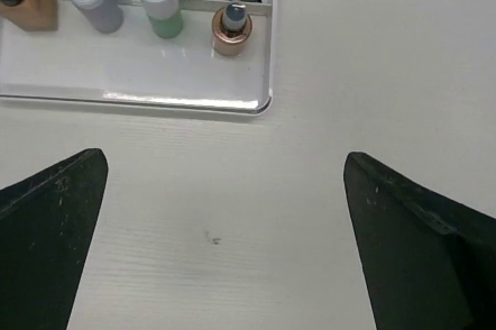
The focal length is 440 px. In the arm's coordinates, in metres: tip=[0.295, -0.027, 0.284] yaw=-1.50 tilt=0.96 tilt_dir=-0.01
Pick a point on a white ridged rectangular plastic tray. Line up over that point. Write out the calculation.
White ridged rectangular plastic tray: pixel (128, 101)
Spot straight below the gripper: (202, 146)
Offset right in the picture ≈ -0.072 m
Offset up in the picture ≈ 0.043 m
Picture right, in the arm's axes = (cos(yaw), sin(yaw)) = (cos(-1.50), sin(-1.50)) = (0.071, -0.997)
Picture up, in the arm's axes = (-sin(yaw), cos(yaw)) = (0.997, 0.071)
Move = offset right × picture right + offset up × picture up = -0.072 × (0.071, -0.997) + 0.043 × (0.997, 0.071) = (0.038, 0.075) m
Goal = tip + move = (0.295, -0.027) + (0.038, 0.075) = (0.333, 0.048) m
Length of the move = √(0.038² + 0.075²) = 0.084 m
Lined up before the move (within 0.02 m)? 0.084 ≥ 0.02, so no
